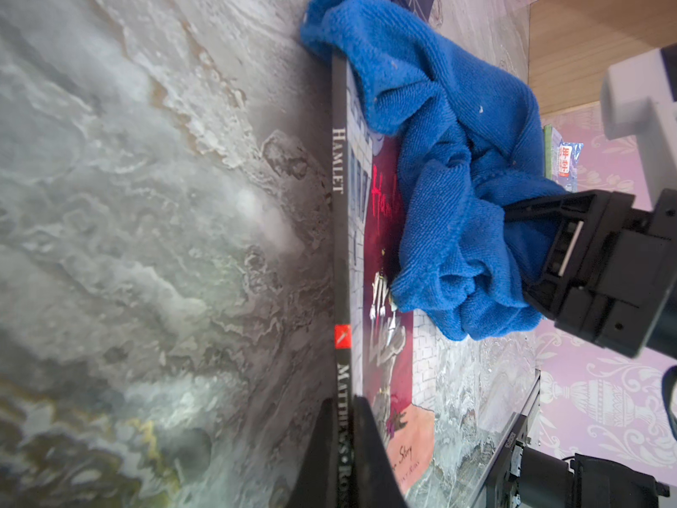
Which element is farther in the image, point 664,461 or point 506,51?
point 664,461

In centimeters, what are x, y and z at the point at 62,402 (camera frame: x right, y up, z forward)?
(-6.3, -3.2, 6.7)

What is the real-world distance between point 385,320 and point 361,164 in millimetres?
74

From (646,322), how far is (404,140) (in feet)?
0.420

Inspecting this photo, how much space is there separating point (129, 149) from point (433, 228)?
4.31 inches

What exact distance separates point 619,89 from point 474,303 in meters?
0.134

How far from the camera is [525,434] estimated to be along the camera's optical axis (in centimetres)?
44.8

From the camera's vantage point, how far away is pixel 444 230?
4.94 inches

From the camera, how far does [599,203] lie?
141 millimetres

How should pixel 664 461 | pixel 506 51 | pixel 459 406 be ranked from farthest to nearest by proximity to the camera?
pixel 664 461 → pixel 506 51 → pixel 459 406

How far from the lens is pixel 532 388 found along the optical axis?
1.818ft

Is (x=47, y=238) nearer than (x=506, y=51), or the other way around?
(x=47, y=238)

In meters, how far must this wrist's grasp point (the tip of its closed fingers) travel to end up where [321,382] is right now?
0.033

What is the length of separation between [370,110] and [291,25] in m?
0.043

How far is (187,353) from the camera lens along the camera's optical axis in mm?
86

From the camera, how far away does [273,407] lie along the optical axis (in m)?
0.109

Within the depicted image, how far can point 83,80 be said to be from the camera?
0.068 metres

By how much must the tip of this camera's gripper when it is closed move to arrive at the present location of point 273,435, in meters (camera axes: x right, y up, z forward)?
(-0.028, -0.015, 0.013)

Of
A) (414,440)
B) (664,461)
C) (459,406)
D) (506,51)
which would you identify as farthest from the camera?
(664,461)

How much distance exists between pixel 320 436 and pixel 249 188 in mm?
75

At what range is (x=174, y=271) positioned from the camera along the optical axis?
0.083m

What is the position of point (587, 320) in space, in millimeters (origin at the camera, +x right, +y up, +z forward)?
(119, -30, 132)

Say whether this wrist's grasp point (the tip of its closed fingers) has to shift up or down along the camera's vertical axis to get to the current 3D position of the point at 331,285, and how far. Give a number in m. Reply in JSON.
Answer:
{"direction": "up", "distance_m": 0.036}

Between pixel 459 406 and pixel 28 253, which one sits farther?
pixel 459 406

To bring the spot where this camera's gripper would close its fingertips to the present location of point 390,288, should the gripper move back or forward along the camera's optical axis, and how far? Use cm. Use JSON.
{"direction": "forward", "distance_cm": 4.0}

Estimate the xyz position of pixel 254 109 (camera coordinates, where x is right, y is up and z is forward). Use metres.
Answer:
(-0.029, 0.048, 0.101)

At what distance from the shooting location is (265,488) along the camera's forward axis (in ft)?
0.351
